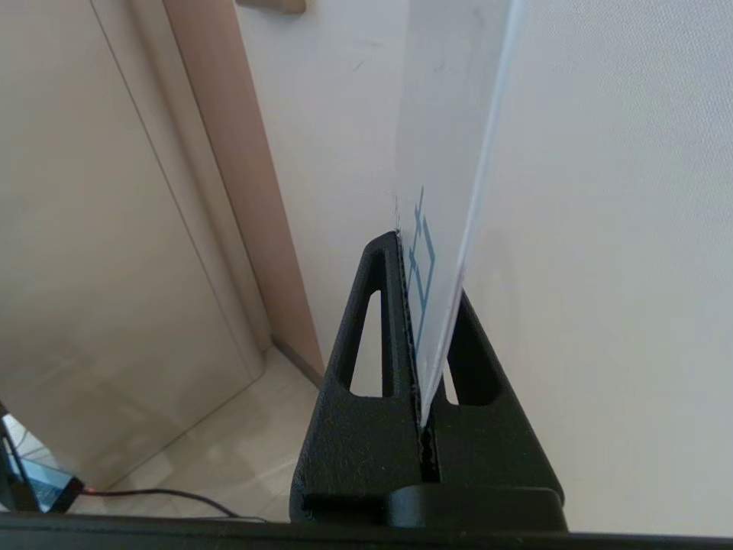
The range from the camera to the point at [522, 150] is 0.331 m.
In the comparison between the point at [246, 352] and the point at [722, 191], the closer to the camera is the point at [722, 191].
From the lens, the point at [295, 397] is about 1.123 m away.
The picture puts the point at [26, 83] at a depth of 0.633 m.
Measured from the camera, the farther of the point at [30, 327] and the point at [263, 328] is the point at [263, 328].
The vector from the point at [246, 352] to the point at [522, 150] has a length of 0.923 m.
